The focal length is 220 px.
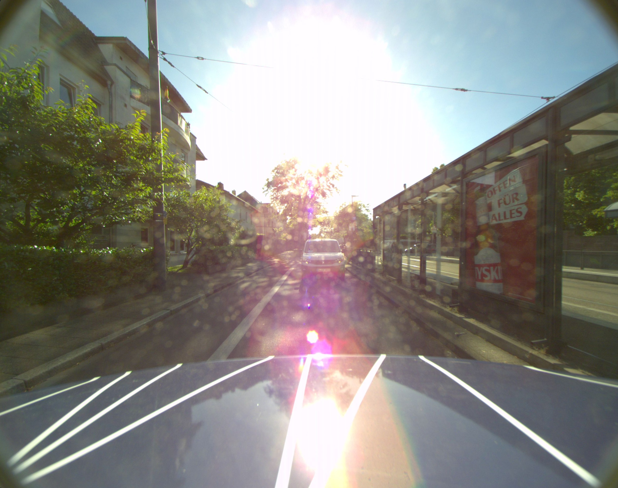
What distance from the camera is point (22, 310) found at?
139 inches

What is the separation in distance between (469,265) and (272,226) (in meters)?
51.4

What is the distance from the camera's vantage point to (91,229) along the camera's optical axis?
5589mm

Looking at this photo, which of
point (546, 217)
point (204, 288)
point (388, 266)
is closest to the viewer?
point (546, 217)

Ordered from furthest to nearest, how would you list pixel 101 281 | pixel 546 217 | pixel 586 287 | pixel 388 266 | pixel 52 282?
pixel 586 287, pixel 388 266, pixel 101 281, pixel 52 282, pixel 546 217

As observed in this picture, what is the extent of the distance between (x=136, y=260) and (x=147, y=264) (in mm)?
410

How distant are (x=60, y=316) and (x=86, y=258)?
132 centimetres

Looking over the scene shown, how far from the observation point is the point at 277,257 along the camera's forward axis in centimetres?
2458

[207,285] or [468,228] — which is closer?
[468,228]

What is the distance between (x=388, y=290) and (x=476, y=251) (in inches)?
146

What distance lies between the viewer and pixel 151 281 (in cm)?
630

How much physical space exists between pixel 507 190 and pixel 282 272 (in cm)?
1104

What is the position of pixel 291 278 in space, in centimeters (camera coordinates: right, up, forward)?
(-90, -154, 1046)

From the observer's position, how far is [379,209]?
8.18 metres

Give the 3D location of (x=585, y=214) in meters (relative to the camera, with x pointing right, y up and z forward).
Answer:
(34.39, 4.04, 27.07)

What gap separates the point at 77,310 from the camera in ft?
14.4

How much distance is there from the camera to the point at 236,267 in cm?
1379

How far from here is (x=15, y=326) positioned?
3.47 meters

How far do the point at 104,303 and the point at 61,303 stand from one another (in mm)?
969

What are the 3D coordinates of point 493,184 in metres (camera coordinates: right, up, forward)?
(2.54, 0.86, 3.01)

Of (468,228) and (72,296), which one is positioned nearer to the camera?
(468,228)

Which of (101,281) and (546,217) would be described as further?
(101,281)

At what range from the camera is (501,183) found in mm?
2889
